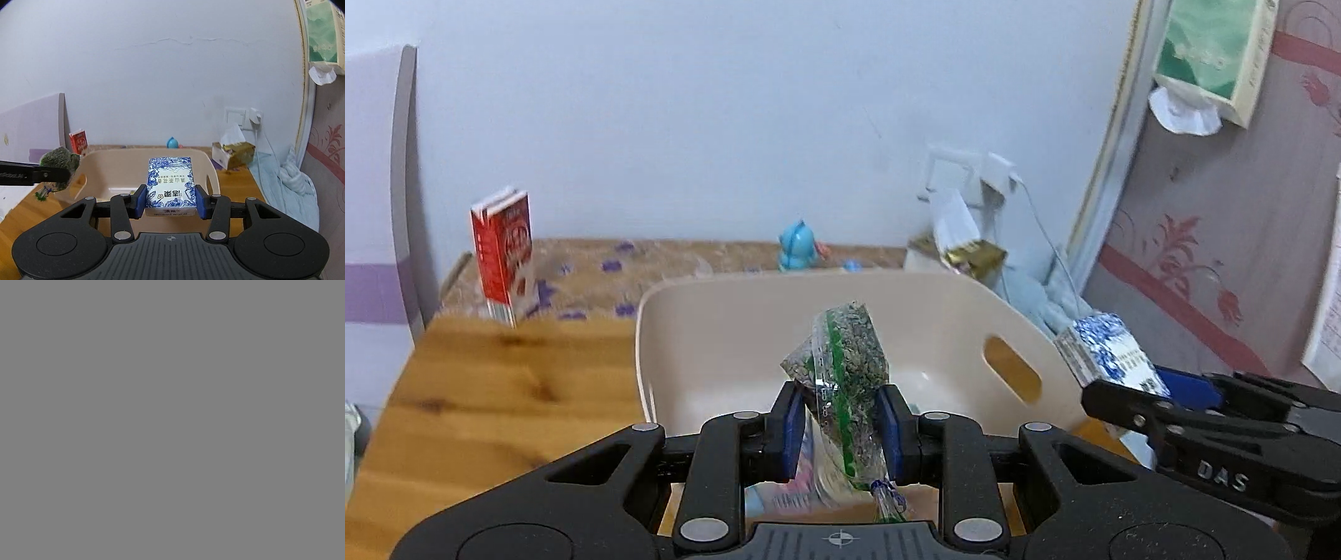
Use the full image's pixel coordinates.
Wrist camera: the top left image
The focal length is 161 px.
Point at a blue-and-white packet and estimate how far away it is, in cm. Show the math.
Location: (170, 183)
Edges: (147, 186), (194, 186)
Size in pixels = 194 - 147 = 47 px
Physical size ≈ 4.1 cm
Distance from the camera = focal length · physical size / size in pixels = 161 · 4.1 / 47 = 14.0 cm
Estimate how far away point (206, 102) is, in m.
0.619
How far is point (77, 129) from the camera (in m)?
0.743
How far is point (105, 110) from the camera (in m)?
0.682
